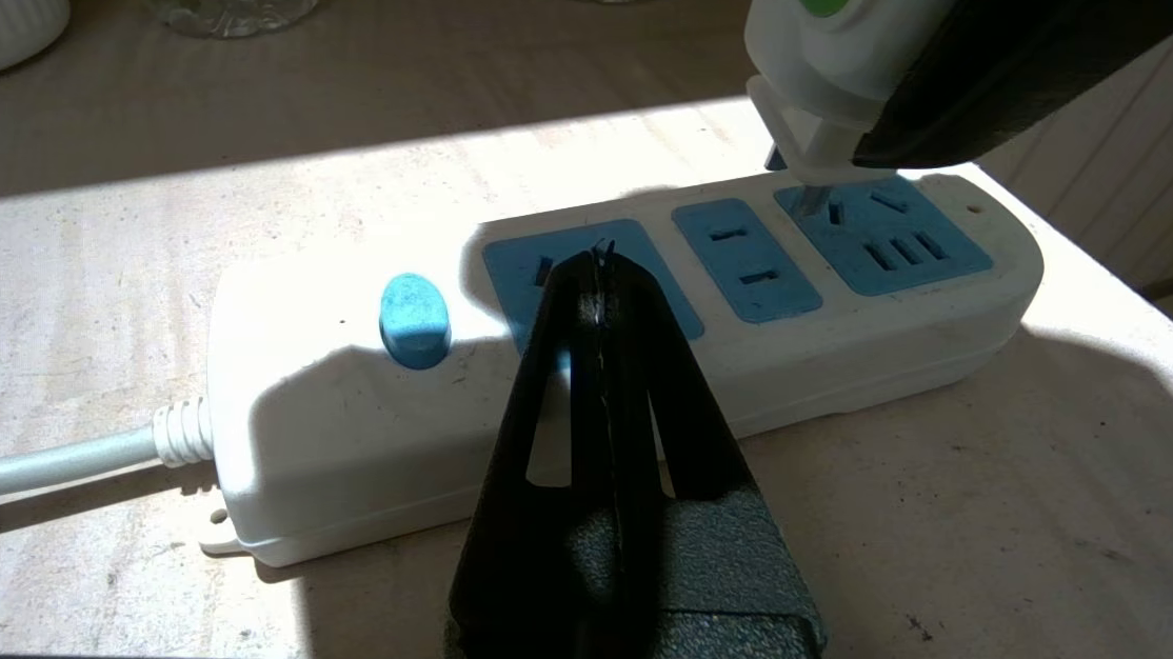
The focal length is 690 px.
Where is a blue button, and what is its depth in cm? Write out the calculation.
Position in the image: (412, 303)
Endpoints: (378, 321), (449, 321)
Span in pixels = 449 − 378 = 71 px
True span ≈ 1.1 cm
Depth = focal length × true span ÷ span in pixels = 690 × 1.1 ÷ 71 = 10.7 cm
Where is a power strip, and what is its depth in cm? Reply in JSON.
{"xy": [466, 402], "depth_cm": 10.6}
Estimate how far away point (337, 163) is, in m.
0.186
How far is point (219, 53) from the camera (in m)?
0.219
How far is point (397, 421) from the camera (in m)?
0.103
